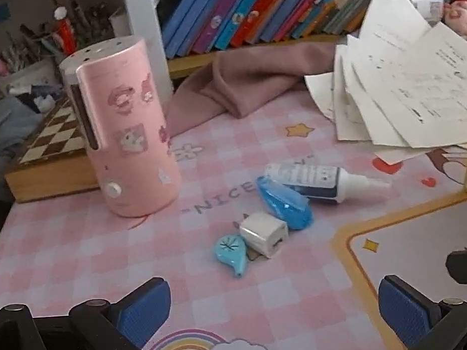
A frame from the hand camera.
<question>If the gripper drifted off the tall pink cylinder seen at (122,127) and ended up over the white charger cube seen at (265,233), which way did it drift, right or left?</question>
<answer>right</answer>
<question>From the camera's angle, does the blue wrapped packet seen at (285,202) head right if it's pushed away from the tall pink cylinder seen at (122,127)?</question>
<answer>yes</answer>
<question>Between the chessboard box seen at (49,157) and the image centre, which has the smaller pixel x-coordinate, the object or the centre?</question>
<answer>the object</answer>
